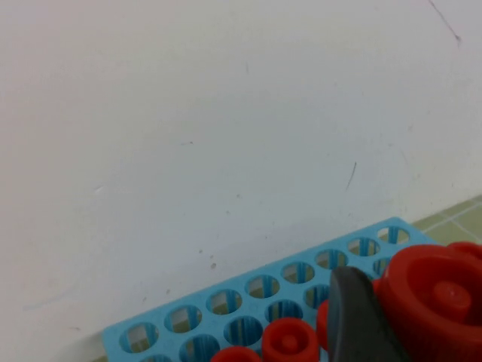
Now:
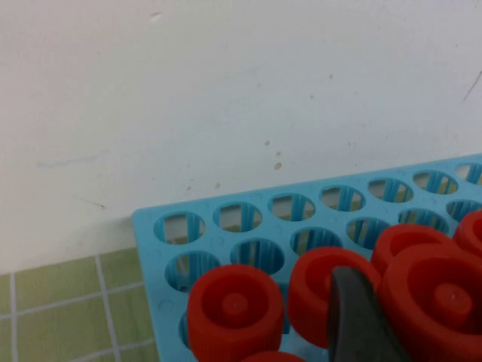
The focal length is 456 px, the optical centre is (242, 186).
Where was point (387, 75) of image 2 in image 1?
[280, 184]
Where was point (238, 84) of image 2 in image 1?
[168, 215]
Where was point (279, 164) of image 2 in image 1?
[214, 264]
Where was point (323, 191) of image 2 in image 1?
[248, 283]
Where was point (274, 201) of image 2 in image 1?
[211, 299]
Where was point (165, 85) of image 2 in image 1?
[112, 229]
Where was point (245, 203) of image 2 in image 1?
[188, 305]
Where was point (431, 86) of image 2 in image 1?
[316, 184]
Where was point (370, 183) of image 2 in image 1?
[283, 268]
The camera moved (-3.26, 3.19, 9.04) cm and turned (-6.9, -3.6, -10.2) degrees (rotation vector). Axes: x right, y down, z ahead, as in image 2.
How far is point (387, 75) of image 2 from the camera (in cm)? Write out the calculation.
Same point in image 1: (280, 184)
Lens distortion: small
Corrected for the turn = (280, 184) rotated by (6.9, 3.6, 10.2) degrees = (314, 138)
Disparity in x = 314 − 387 = -73 px
Pixels from centre = 314 − 242 = 72 px
Depth = (focal length × move right − pixels from centre × move ahead) ÷ disparity = (456 × (-3.26) − 72 × 9.04) ÷ (-73) = (-1486.56 − 650.88) ÷ (-73) = -2137.44 ÷ (-73) = 29.3 cm
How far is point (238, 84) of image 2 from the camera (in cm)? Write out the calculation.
Same point in image 1: (168, 215)
Lens distortion: small
Corrected for the turn = (168, 215) rotated by (6.9, 3.6, 10.2) degrees = (198, 149)
Disparity in y = 149 − 84 = 65 px
Pixels from centre = 149 − 186 = -37 px
Depth = (focal length × move down − pixels from centre × move ahead) ÷ disparity = (456 × 3.19 − (-37) × 9.04) ÷ 65 = (1454.64 − (-334.48)) ÷ 65 = 1789.12 ÷ 65 = 27.5 cm
